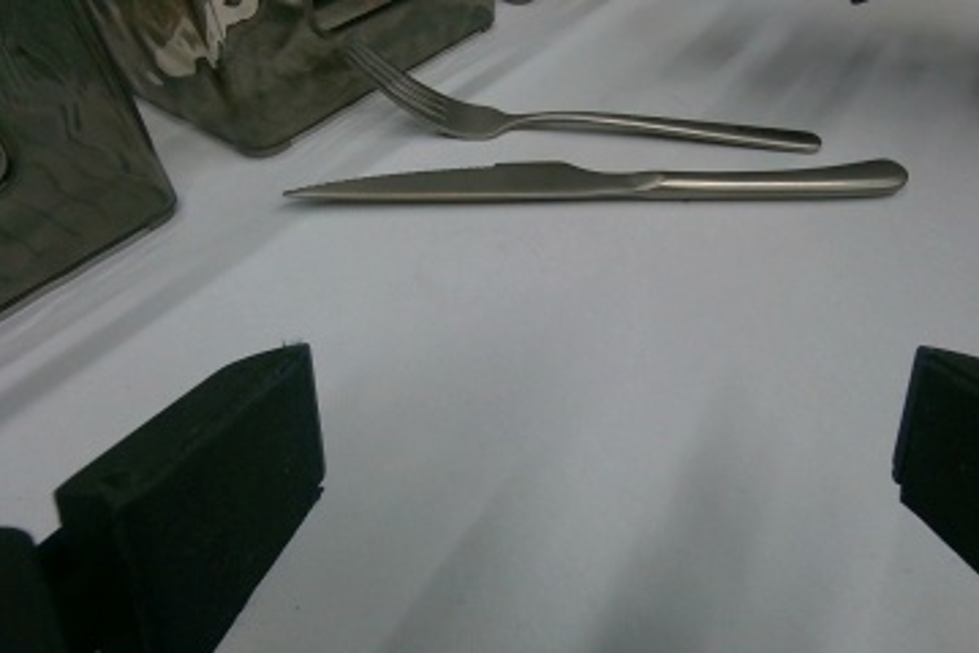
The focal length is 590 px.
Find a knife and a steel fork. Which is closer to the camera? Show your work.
Knife: at (509, 183), depth ≈ 21.2 cm
Steel fork: at (463, 121), depth ≈ 23.4 cm
Depths: 21.2 < 23.4
Closer: knife
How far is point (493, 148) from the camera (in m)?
0.229
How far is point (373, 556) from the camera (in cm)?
13.1
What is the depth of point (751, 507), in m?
0.149
